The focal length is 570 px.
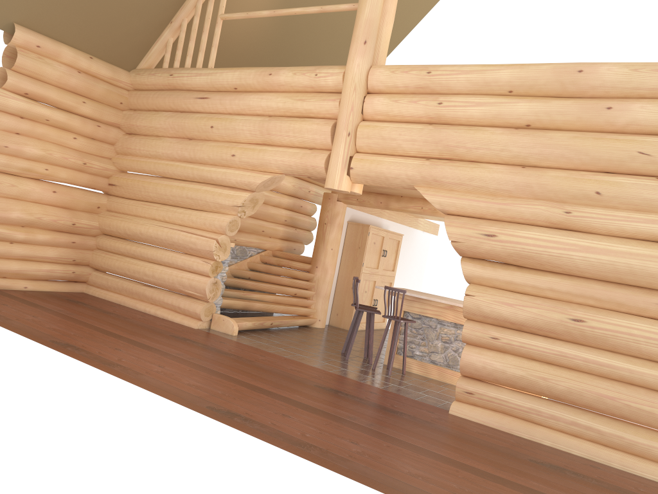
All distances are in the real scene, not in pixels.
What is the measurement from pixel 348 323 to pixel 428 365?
385 centimetres

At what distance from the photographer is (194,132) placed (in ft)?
33.1

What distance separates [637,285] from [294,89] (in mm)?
5679

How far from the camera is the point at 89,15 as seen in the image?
9.85 metres

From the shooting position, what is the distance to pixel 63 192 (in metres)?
10.5

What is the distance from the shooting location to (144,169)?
35.2 feet

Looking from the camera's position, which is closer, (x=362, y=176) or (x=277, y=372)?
(x=277, y=372)

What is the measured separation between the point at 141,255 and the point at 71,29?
4076 mm

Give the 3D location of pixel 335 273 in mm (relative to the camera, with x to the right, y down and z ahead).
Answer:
(153, 592, 12963)

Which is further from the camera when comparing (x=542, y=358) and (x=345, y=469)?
(x=542, y=358)

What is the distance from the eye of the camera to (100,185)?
11083 mm

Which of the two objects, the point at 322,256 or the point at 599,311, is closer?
the point at 599,311

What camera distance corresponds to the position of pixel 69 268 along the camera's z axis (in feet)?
35.3

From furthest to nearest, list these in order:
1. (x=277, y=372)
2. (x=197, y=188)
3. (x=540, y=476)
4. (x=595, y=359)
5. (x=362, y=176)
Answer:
(x=197, y=188), (x=362, y=176), (x=277, y=372), (x=595, y=359), (x=540, y=476)

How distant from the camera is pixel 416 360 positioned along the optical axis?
30.3ft

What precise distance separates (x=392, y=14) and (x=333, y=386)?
219 inches

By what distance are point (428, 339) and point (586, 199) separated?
3.58 meters

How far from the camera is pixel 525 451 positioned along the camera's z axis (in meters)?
6.04

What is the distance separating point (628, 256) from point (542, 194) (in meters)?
1.20

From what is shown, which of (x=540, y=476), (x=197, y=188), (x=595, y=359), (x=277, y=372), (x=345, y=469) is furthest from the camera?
(x=197, y=188)

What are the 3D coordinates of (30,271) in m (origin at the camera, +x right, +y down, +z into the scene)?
(-5.30, 0.43, 10.11)

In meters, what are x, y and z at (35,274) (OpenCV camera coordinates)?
(-5.27, 0.50, 10.21)

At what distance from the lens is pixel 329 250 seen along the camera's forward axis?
12.3 metres
